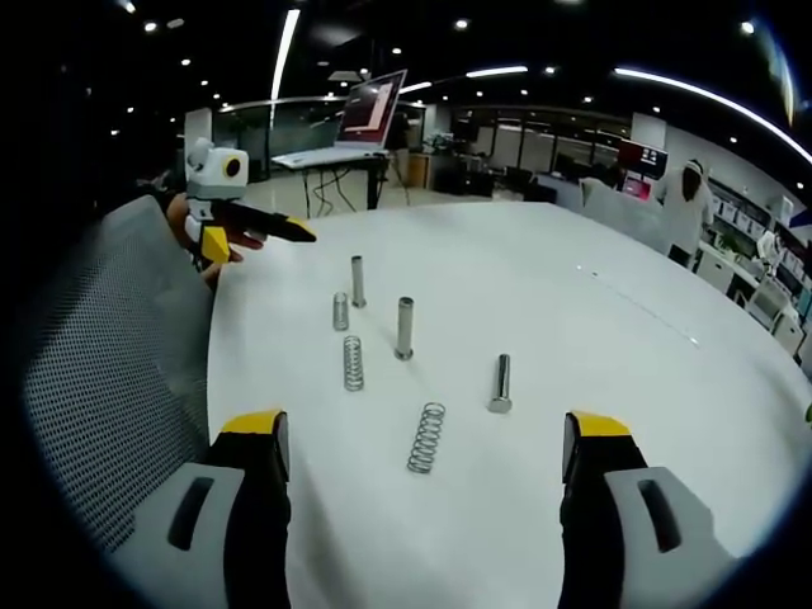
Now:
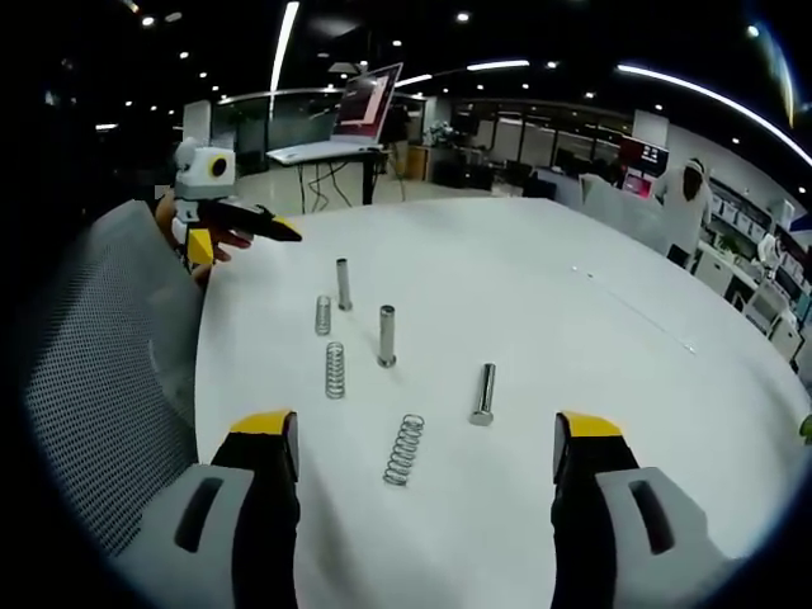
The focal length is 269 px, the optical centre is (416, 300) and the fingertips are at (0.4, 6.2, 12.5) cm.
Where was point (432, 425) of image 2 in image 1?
[451, 413]
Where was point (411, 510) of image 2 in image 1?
[435, 498]
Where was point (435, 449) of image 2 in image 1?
[455, 437]
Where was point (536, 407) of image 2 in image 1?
[549, 397]
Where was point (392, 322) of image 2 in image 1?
[411, 314]
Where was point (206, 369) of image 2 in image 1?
[218, 370]
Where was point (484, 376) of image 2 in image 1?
[500, 366]
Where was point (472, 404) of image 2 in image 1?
[490, 392]
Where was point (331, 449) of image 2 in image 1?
[352, 440]
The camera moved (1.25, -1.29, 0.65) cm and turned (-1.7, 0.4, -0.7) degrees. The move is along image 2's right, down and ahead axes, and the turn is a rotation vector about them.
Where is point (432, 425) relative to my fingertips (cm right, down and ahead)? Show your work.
Same point in image 1: (451, 413)
Lens distortion: too large to triangulate
Depth ≈ 18.7 cm
Right of the camera ≈ 1.2 cm
Down from the camera ≈ 9.4 cm
From the fingertips = (right, down, depth) - fingertips = (1.2, 9.4, 18.7) - (0.4, 6.2, 12.5) = (0.8, 3.2, 6.2) cm
Between the fingers? no
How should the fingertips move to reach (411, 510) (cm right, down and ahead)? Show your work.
Same point in image 1: (435, 498)
Lens distortion: too large to triangulate
Depth ≈ 13.1 cm
Right of the camera ≈ -0.3 cm
Down from the camera ≈ 13.2 cm
From the fingertips = (right, down, depth) - fingertips = (-0.3, 13.2, 13.1) - (0.4, 6.2, 12.5) = (-0.7, 7.0, 0.6) cm
Between the fingers? no
